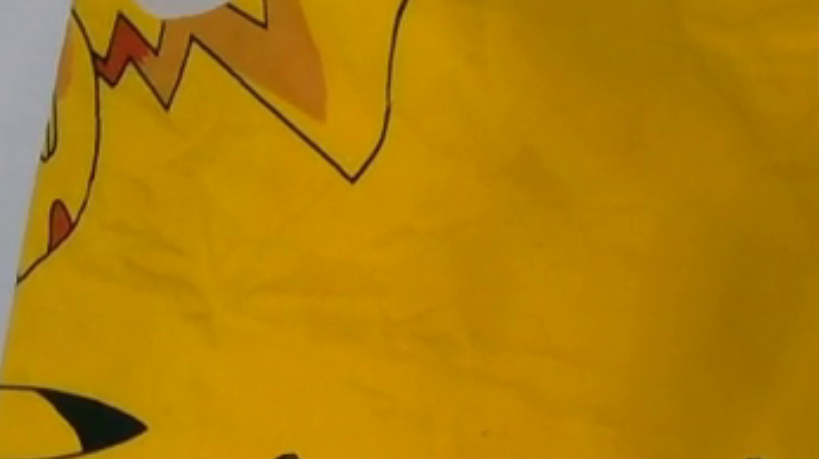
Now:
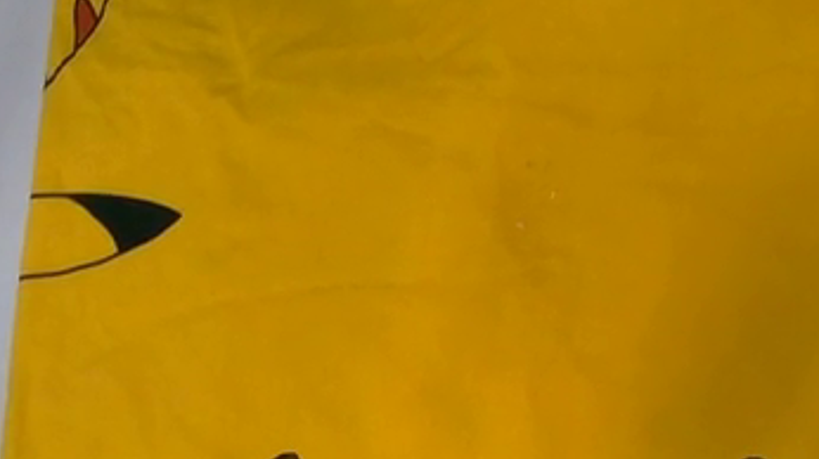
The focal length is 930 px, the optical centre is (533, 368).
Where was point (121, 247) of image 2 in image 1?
[86, 447]
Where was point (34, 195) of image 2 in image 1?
[0, 386]
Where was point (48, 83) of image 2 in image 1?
[20, 280]
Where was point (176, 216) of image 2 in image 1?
[142, 428]
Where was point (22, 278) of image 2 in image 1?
out of view
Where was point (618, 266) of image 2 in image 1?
out of view
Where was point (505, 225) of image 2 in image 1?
out of view
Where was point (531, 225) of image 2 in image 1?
out of view
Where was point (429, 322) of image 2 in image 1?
out of view
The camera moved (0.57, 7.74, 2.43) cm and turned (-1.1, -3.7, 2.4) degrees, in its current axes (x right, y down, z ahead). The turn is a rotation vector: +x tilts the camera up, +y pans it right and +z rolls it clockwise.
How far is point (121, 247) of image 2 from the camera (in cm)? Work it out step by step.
Match in image 1: (86, 447)
Lens distortion: small
With the camera's turn undone = (86, 447) rotated by (1.1, 3.7, -2.4) degrees = (162, 444)
Parallax in y = 444 - 247 = 197 px
Pixels from centre = 444 - 368 = 76 px
Depth = (focal length * move down - pixels from centre * move ahead) / parallax = (930 * 7.74 - 76 * 2.43) / 197 = (7198.2 - 184.68) / 197 = 7013.52 / 197 = 35.6 cm
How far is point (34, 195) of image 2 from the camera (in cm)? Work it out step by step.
Match in image 1: (0, 386)
Lens distortion: small
With the camera's turn undone = (0, 386) rotated by (1.1, 3.7, -2.4) degrees = (78, 388)
Parallax in y = 388 - 195 = 193 px
Pixels from centre = 388 - 368 = 20 px
Depth = (focal length * move down - pixels from centre * move ahead) / parallax = (930 * 7.74 - 20 * 2.43) / 193 = (7198.2 - 48.6) / 193 = 7149.6 / 193 = 37.0 cm
